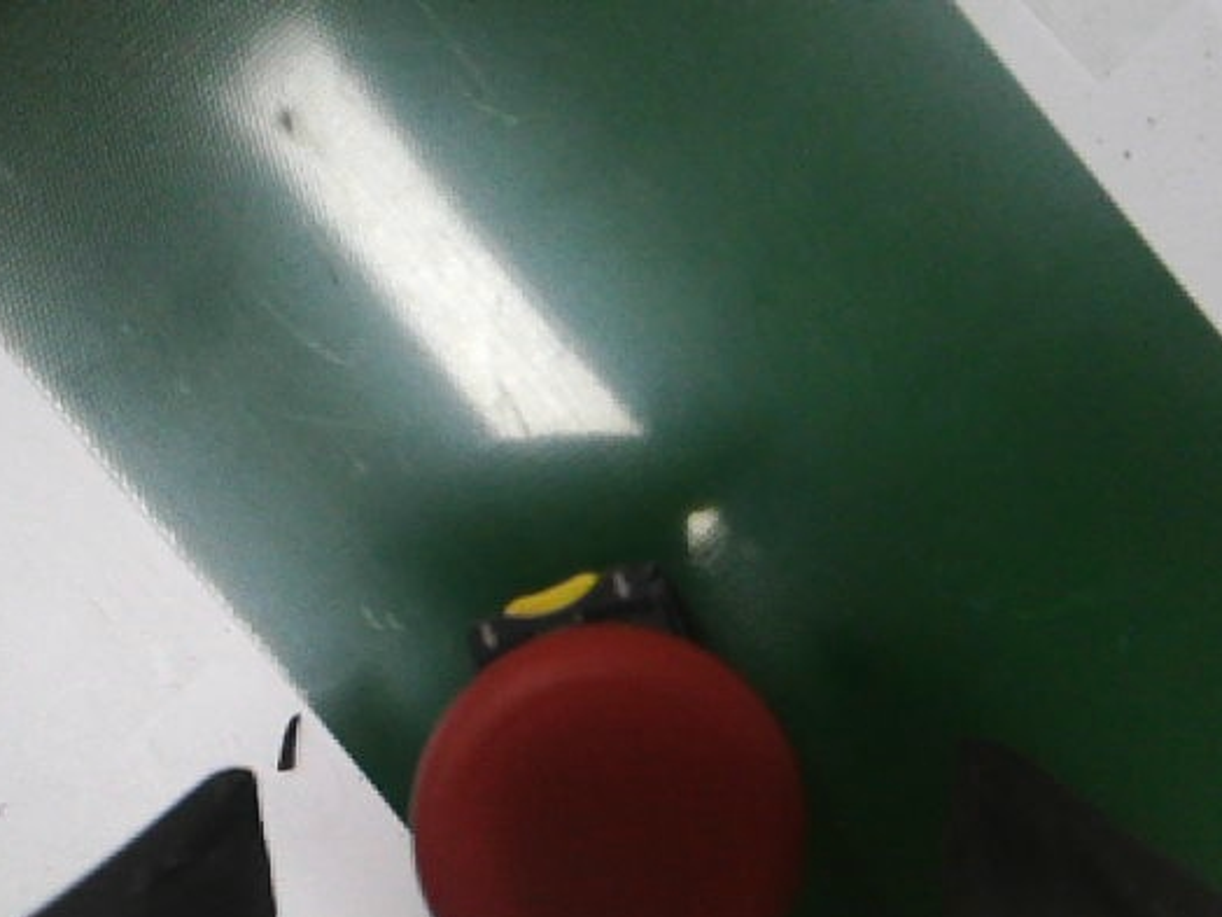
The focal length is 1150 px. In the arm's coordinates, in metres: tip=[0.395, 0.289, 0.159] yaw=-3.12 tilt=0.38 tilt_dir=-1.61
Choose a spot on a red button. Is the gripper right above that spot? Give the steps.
Red button: pixel (609, 803)
Where the gripper would land: (627, 841)
Gap right in the picture ≈ -0.002 m
Gap up in the picture ≈ 0.004 m
Picture right, in the arm's axes = (cos(yaw), sin(yaw)) = (cos(-3.12), sin(-3.12)) = (-1.000, -0.022)
Picture up, in the arm's axes = (-sin(yaw), cos(yaw)) = (0.022, -1.000)
Move = gap right × picture right + gap up × picture up = -0.002 × (-1.000, -0.022) + 0.004 × (0.022, -1.000) = (0.002, -0.004) m
Goal = tip + move = (0.395, 0.289) + (0.002, -0.004) = (0.397, 0.285) m
Length of the move = √(0.002² + (-0.004)²) = 0.004 m
Lined up (within 0.02 m)? 0.004 < 0.02, so yes
